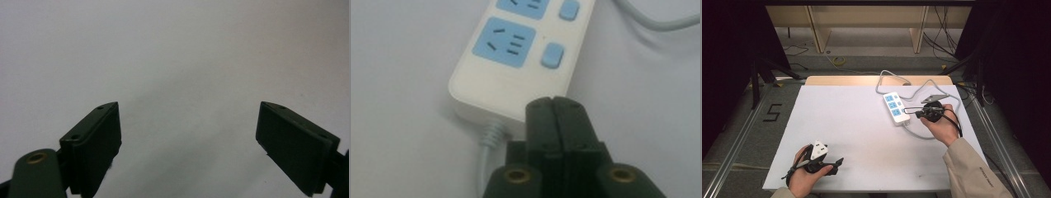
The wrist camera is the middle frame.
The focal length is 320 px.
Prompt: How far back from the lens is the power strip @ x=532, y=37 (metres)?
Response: 0.214 m.

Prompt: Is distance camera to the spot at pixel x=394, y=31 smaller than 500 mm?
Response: Yes.

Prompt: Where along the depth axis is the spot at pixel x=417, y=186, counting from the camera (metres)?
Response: 0.193 m.

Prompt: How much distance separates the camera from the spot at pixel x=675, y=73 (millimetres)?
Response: 243 mm.

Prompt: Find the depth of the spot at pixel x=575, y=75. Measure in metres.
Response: 0.237 m.

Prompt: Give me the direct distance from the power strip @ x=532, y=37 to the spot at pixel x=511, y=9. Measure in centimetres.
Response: 2.8 cm.

